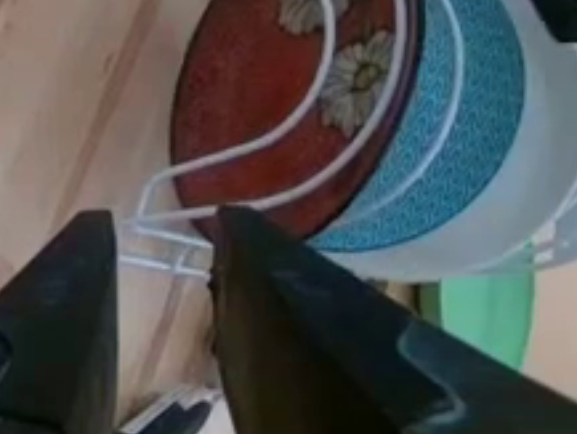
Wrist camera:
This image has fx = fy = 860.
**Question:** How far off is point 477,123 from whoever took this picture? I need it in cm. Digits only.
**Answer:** 55.1

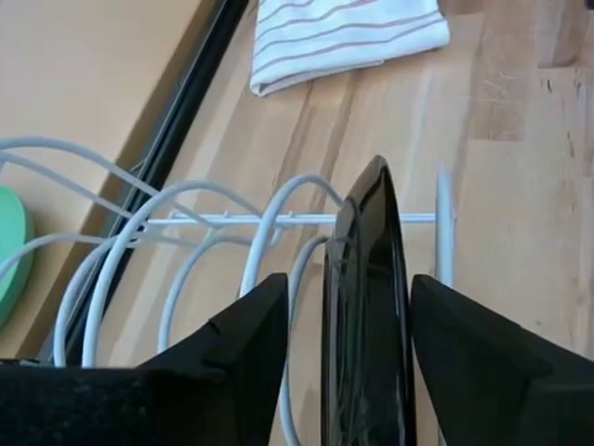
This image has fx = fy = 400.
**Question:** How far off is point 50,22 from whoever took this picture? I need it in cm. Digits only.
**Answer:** 72.0

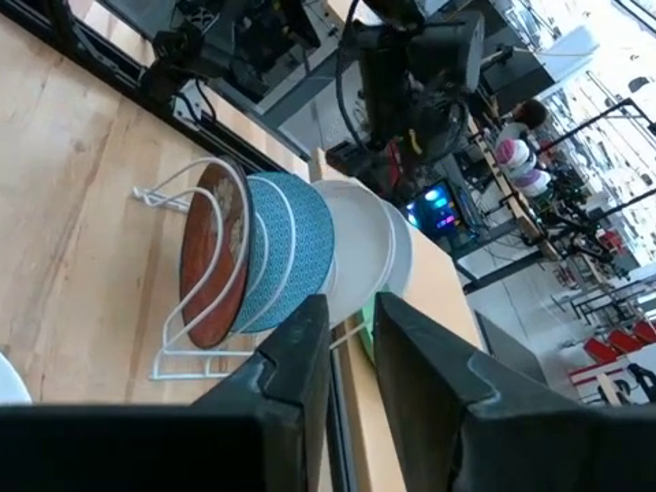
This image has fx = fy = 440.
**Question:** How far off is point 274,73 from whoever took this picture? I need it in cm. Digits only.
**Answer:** 267.8

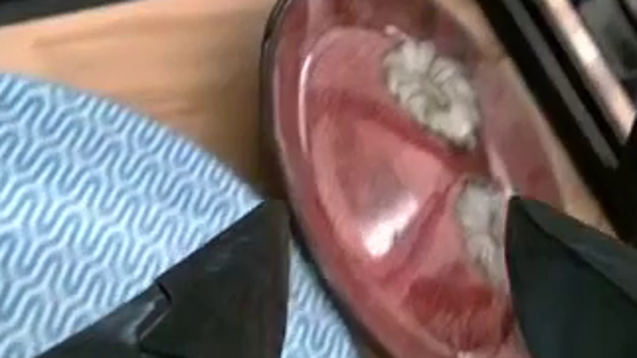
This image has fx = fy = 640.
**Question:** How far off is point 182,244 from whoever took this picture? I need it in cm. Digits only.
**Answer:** 18.8

